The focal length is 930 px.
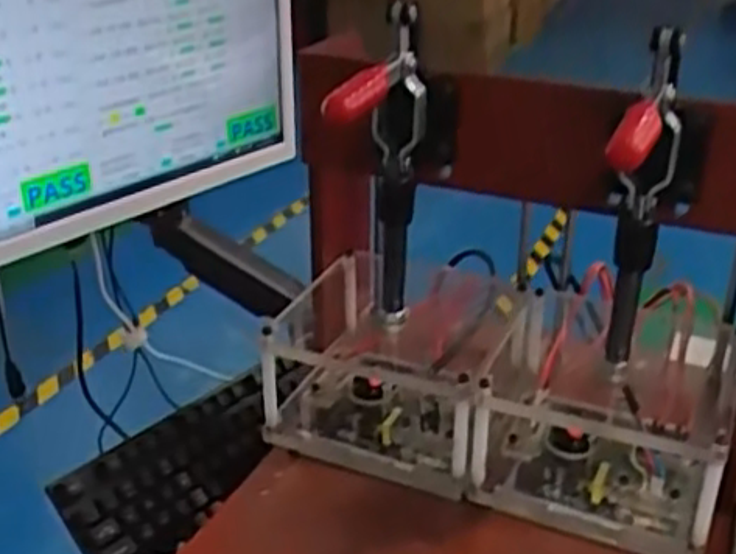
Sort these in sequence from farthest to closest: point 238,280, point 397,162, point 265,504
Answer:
point 238,280, point 265,504, point 397,162

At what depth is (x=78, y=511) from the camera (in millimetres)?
745

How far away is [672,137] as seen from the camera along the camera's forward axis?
504mm

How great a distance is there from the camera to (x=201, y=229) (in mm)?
979

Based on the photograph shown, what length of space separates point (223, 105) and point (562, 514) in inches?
18.10

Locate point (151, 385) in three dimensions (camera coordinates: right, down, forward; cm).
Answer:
(-23.5, 11.8, 101.6)

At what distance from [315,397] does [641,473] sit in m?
0.24

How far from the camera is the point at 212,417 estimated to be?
84.7 cm

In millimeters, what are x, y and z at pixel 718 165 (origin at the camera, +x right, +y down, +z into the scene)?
(198, -63, 525)

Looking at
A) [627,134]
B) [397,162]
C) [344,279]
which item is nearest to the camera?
[627,134]

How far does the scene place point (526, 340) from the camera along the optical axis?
26.59 inches

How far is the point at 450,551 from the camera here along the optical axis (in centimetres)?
58.7

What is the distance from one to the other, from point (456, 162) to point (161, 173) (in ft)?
0.89

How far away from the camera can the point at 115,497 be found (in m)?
0.77

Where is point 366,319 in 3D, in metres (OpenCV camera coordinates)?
(-0.001, 0.035, 0.762)

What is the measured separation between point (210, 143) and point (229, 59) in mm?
77

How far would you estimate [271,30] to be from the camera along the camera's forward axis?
35.41 inches

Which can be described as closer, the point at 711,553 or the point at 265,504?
the point at 711,553

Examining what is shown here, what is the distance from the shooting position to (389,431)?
66.7cm

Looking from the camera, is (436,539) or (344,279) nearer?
(436,539)

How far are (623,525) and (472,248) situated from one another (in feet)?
0.87

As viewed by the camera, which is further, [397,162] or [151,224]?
[151,224]

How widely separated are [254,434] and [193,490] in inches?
2.99
